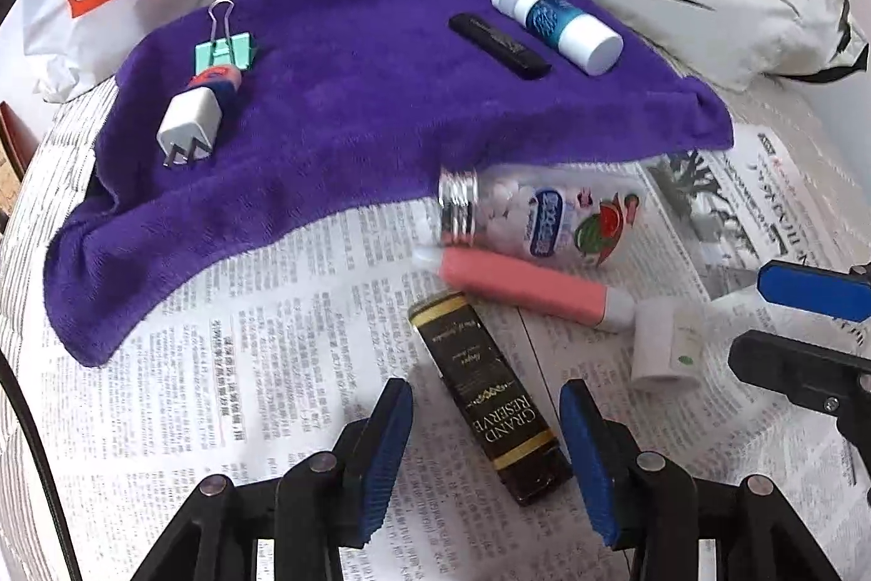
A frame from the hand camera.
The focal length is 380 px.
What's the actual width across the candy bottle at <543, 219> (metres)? 0.036 m
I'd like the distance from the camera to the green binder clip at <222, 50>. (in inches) 6.5 in
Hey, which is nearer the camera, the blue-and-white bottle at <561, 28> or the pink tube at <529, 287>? the pink tube
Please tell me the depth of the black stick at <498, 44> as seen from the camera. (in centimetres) 20.3 cm
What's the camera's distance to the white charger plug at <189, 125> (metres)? 0.129 m
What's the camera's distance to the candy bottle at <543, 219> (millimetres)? 137 mm
